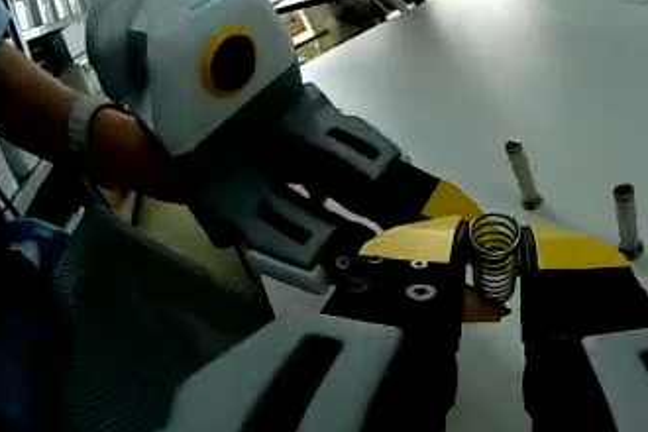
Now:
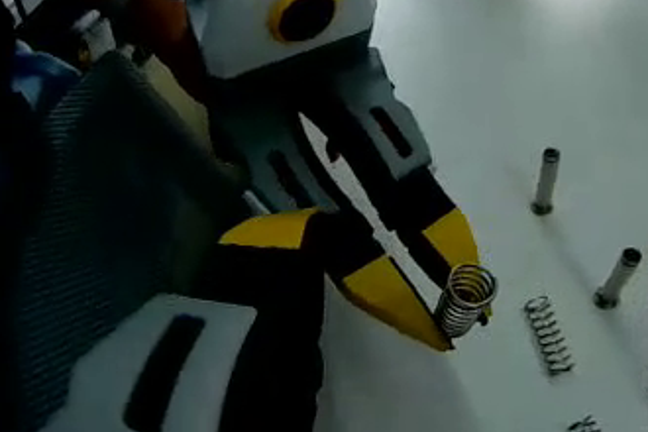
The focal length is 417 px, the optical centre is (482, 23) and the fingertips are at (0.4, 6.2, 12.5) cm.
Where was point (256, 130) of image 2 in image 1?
[234, 192]
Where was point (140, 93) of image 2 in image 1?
[132, 237]
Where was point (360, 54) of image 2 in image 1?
[296, 90]
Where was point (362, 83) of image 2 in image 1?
[309, 114]
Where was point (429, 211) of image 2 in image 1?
[418, 193]
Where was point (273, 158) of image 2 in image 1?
[260, 210]
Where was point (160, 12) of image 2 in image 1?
[116, 141]
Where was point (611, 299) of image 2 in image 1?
[634, 247]
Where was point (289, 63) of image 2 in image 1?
[237, 117]
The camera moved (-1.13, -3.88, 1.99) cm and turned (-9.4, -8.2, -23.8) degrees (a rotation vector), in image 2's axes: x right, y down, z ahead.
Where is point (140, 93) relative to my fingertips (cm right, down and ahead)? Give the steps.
Same point in image 1: (132, 237)
Lens distortion: significant, but it mostly cancels in the depth
With the camera's turn undone = (132, 237) rotated by (9.4, 8.2, 23.8) degrees = (199, 19)
Disparity in y = 19 − 93 = -74 px
Pixels from centre = 19 − 23 = -4 px
Depth = (focal length × move down − pixels from centre × move ahead) / disparity = (417 × (-3.88) − (-4) × 1.99) / (-74) = (-1617.96 − (-7.96)) / (-74) = -1610 / (-74) = 21.8 cm
Right of the camera ≈ -24.3 cm
Down from the camera ≈ 4.9 cm
From the fingertips = (right, down, depth) − fingertips = (-24.3, 4.9, 21.8) − (0.4, 6.2, 12.5) = (-24.7, -1.3, 9.3) cm
Would closing now pinch that exact spot? no
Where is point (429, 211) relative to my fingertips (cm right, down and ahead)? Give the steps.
Same point in image 1: (418, 193)
Lens distortion: significant, but it mostly cancels in the depth
With the camera's turn undone = (418, 193) rotated by (9.4, 8.2, 23.8) degrees = (433, 91)
Disparity in y = 91 − 211 = -120 px
Pixels from centre = 91 − 23 = 68 px
Depth = (focal length × move down − pixels from centre × move ahead) / disparity = (417 × (-3.88) − 68 × 1.99) / (-120) = (-1617.96 − 135.32) / (-120) = -1753.28 / (-120) = 14.6 cm
Right of the camera ≈ -2.1 cm
Down from the camera ≈ 7.2 cm
From the fingertips = (right, down, depth) − fingertips = (-2.1, 7.2, 14.6) − (0.4, 6.2, 12.5) = (-2.5, 1.0, 2.1) cm
Would closing now pinch that exact spot? no
